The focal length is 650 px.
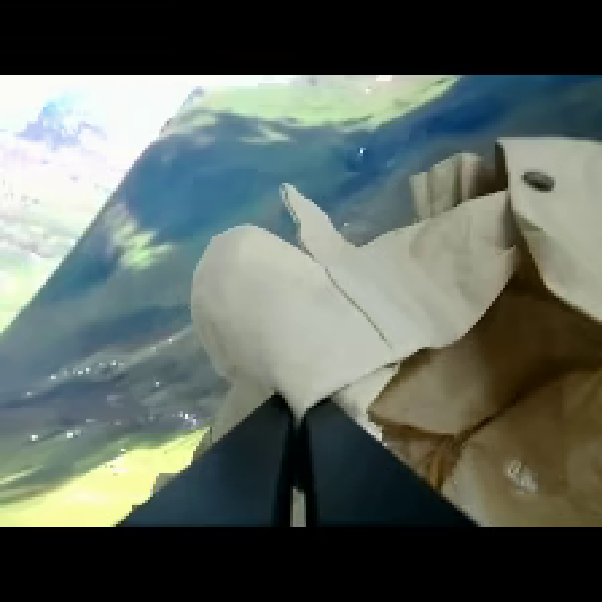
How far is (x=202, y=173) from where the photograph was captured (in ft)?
1.545

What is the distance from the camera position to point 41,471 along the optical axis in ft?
1.506

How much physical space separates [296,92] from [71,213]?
0.188 m

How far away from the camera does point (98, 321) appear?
46.5 centimetres

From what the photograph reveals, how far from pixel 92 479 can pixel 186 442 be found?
7.2 centimetres

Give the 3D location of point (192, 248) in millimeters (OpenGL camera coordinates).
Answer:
(-65, 46, -474)

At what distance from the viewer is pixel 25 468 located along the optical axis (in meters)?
0.456

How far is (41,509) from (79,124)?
10.76 inches

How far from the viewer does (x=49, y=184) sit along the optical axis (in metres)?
0.452

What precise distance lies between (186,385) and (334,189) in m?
0.186

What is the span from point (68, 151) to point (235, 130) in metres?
0.120

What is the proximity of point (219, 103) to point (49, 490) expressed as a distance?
0.305m

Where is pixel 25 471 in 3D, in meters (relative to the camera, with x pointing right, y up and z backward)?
(-0.180, -0.113, -0.456)

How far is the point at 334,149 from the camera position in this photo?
0.494 m

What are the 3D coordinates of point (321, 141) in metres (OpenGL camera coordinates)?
(0.031, 0.130, -0.491)

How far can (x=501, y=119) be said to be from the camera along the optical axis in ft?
1.735

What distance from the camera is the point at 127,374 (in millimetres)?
471

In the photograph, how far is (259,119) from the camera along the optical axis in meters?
0.479
